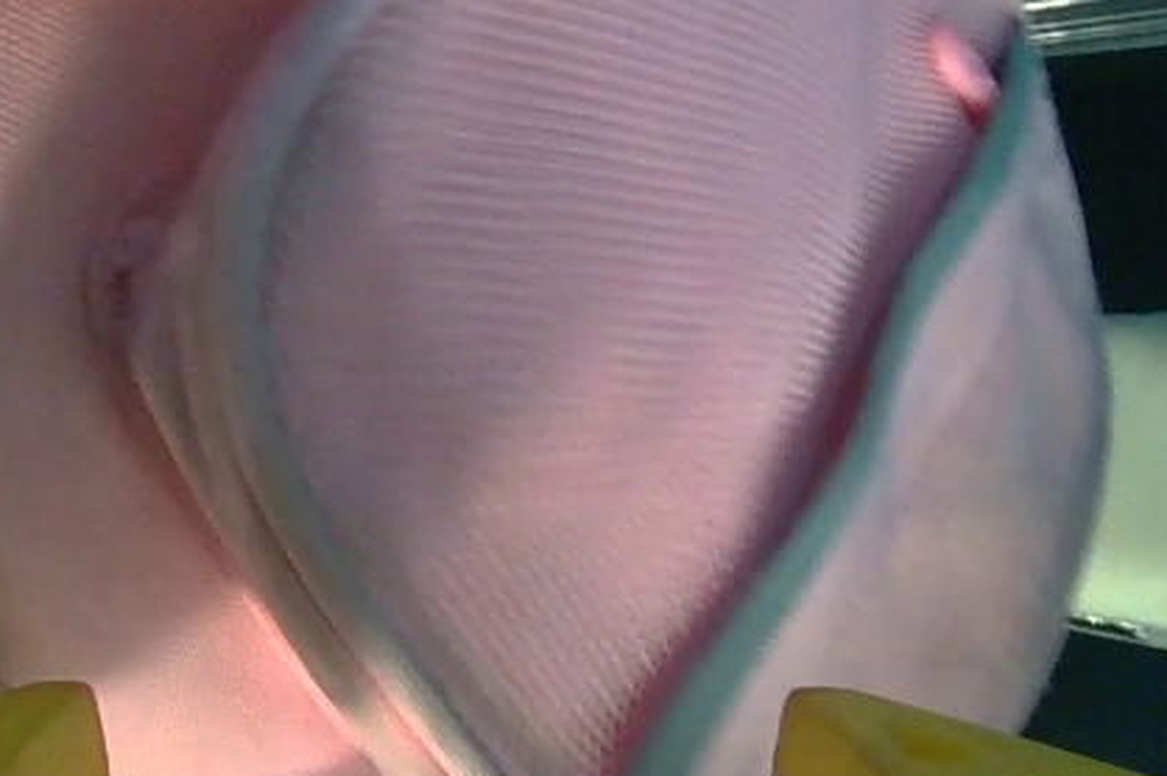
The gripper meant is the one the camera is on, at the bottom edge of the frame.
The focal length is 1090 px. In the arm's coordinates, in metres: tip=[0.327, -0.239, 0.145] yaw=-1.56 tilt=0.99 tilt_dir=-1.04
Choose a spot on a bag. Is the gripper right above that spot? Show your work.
Bag: pixel (450, 322)
Where the gripper would land: (193, 668)
Offset right in the picture ≈ 0.014 m
Offset up in the picture ≈ 0.037 m
Picture right, in the arm's axes = (cos(yaw), sin(yaw)) = (cos(-1.56), sin(-1.56)) = (0.011, -1.000)
Picture up, in the arm's axes = (-sin(yaw), cos(yaw)) = (1.000, 0.011)
Move = offset right × picture right + offset up × picture up = 0.014 × (0.011, -1.000) + 0.037 × (1.000, 0.011) = (0.037, -0.014) m
Target = tip + move = (0.327, -0.239) + (0.037, -0.014) = (0.364, -0.253) m
Distance to move = √(0.037² + (-0.014)²) = 0.040 m
Lined up (within 0.02 m)? 0.040 ≥ 0.02, so no
